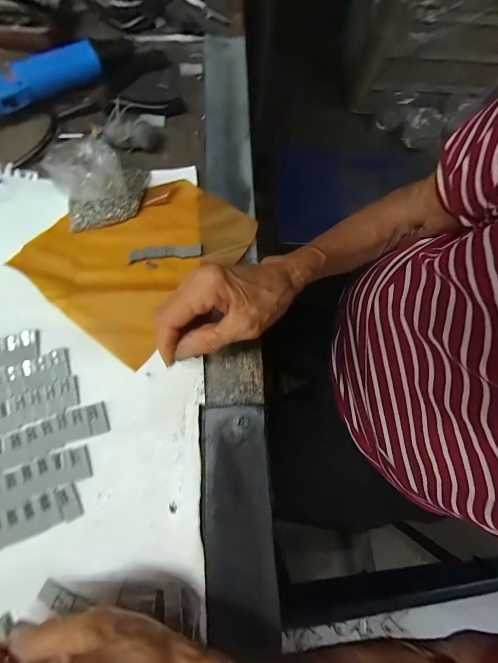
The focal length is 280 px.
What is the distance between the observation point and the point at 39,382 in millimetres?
261

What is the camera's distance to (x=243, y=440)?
9.87 inches

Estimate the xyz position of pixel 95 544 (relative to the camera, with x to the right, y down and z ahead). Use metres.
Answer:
(-0.126, 0.175, 0.232)

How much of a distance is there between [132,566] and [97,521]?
0.045 meters

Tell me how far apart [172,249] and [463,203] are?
0.263m

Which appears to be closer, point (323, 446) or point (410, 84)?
point (323, 446)

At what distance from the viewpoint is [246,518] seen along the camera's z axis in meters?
0.235

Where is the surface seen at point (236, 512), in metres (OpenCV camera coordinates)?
(-0.010, 0.152, 0.237)

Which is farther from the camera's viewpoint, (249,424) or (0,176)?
(0,176)

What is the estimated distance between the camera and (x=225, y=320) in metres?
0.195

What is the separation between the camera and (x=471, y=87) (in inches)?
46.65

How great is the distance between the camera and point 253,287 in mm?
194

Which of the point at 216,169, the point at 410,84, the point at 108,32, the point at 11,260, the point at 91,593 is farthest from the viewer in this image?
the point at 410,84

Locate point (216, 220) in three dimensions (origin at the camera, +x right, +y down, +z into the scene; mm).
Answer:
(-35, -118, 300)

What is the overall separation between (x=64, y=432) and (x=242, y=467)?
16.2 centimetres

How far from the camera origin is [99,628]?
0.164 meters

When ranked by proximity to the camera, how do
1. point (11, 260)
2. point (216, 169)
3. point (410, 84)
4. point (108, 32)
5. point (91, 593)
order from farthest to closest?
point (410, 84), point (108, 32), point (216, 169), point (11, 260), point (91, 593)

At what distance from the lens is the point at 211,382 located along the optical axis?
10.60 inches

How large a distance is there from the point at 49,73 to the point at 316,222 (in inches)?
36.97

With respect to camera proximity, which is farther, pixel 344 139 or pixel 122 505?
pixel 344 139

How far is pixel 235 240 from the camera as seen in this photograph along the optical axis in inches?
11.57

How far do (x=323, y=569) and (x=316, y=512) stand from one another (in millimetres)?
623

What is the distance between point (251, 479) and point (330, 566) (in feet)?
2.724
